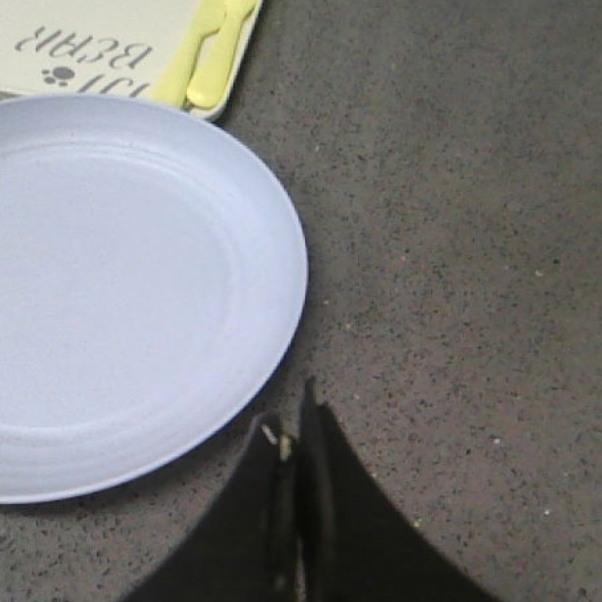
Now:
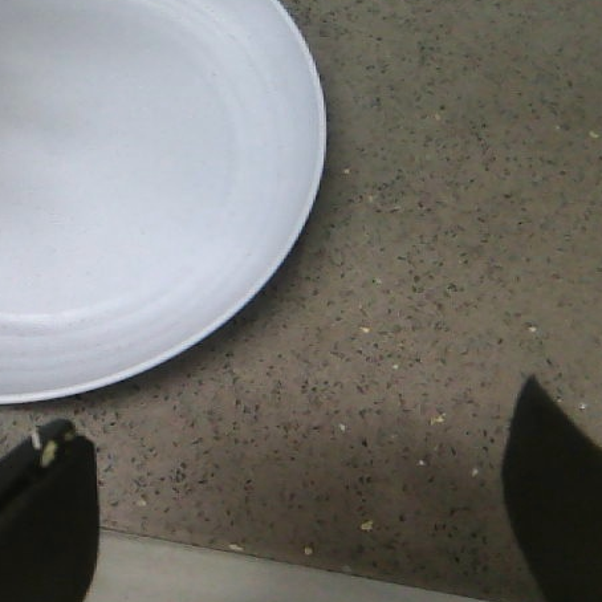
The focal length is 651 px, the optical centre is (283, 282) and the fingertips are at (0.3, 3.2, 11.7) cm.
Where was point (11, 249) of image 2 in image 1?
[29, 370]
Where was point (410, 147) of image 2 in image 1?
[381, 283]
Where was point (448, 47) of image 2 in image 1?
[410, 202]
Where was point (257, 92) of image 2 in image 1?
[249, 238]
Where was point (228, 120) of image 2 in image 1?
[224, 260]
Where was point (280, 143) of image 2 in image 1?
[268, 279]
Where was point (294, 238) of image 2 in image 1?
[280, 357]
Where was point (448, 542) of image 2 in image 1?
out of view
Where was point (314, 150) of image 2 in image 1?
[298, 285]
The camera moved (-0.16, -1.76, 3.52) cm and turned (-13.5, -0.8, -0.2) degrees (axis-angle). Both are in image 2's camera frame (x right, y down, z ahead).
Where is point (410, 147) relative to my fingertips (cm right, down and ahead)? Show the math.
Same point in image 1: (381, 283)
Lens distortion: small
Corrected for the turn = (381, 283) rotated by (13.5, 0.8, 0.2) degrees = (394, 127)
Parallax in y = 127 − 147 = -20 px
Pixels from centre = 127 − 282 = -155 px
Depth = (focal length × move down − pixels from centre × move ahead) ÷ parallax = (651 × (-1.76) − (-155) × 3.52) ÷ (-20) = (-1145.76 − (-545.6)) ÷ (-20) = -600.16 ÷ (-20) = 30.0 cm
Right of the camera = (x − centre x) × depth ÷ focal length = (410 − 283) × 30.0 ÷ 651 = 5.9 cm
Down from the camera = (y − centre y) × depth ÷ focal length = (147 − 282) × 30.0 ÷ 651 = -6.2 cm
Offset = (right, down, depth) − fingertips = (5.9, -6.2, 30.0) − (0.3, 3.2, 11.7) = (5.6, -9.4, 18.3) cm
Between the fingers? no
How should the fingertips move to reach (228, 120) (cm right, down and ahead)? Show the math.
Same point in image 1: (224, 260)
Lens distortion: small
Corrected for the turn = (224, 260) rotated by (13.5, 0.8, 0.2) degrees = (232, 102)
Parallax in y = 102 − 120 = -18 px
Pixels from centre = 102 − 282 = -180 px
Depth = (focal length × move down − pixels from centre × move ahead) ÷ parallax = (651 × (-1.76) − (-180) × 3.52) ÷ (-18) = (-1145.76 − (-633.6)) ÷ (-18) = -512.16 ÷ (-18) = 28.5 cm
Right of the camera = (x − centre x) × depth ÷ focal length = (228 − 283) × 28.5 ÷ 651 = -2.4 cm
Down from the camera = (y − centre y) × depth ÷ focal length = (120 − 282) × 28.5 ÷ 651 = -7.1 cm
Offset = (right, down, depth) − fingertips = (-2.4, -7.1, 28.5) − (0.3, 3.2, 11.7) = (-2.7, -10.3, 16.8) cm
Between the fingers? no
